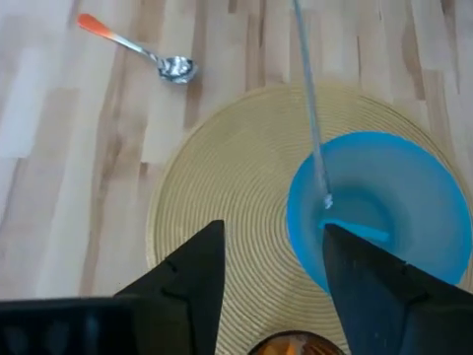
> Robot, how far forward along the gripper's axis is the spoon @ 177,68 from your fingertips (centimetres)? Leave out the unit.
32.2
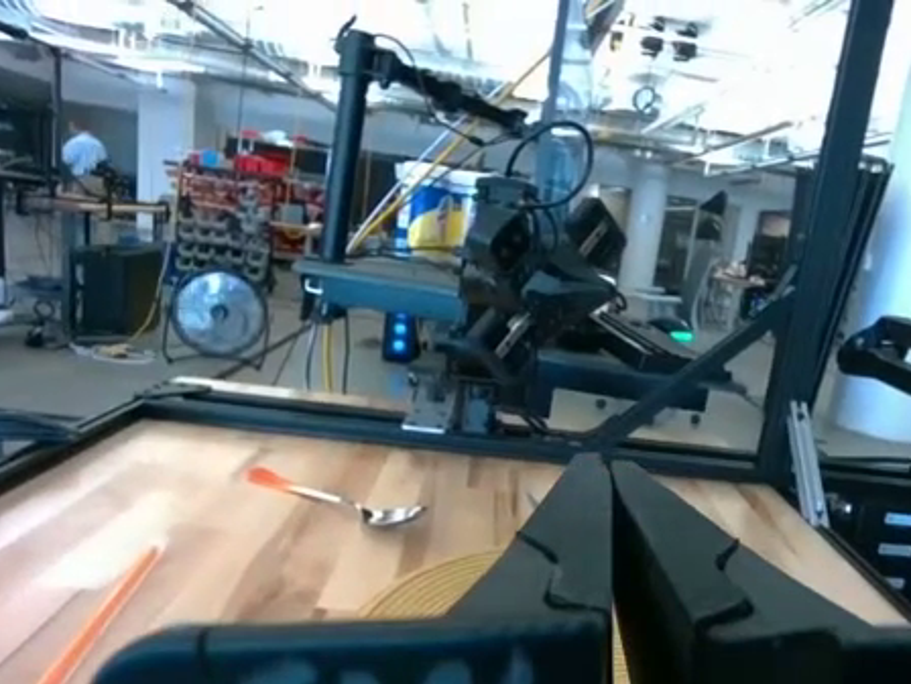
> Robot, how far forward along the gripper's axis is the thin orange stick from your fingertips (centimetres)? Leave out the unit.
12.8
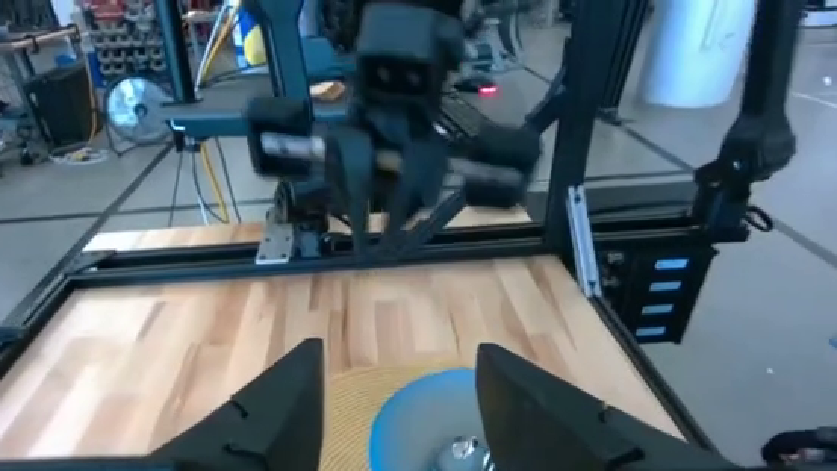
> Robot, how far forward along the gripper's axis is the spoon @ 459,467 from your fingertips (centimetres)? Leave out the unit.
23.9
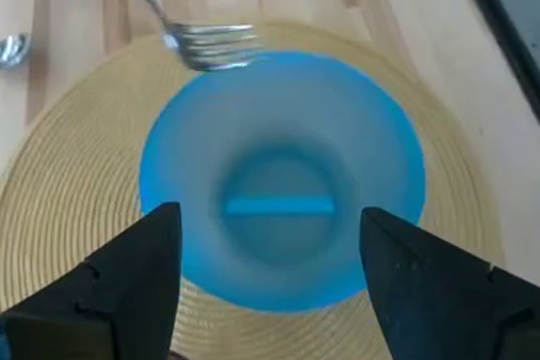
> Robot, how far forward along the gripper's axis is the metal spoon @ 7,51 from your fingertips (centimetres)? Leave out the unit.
33.3
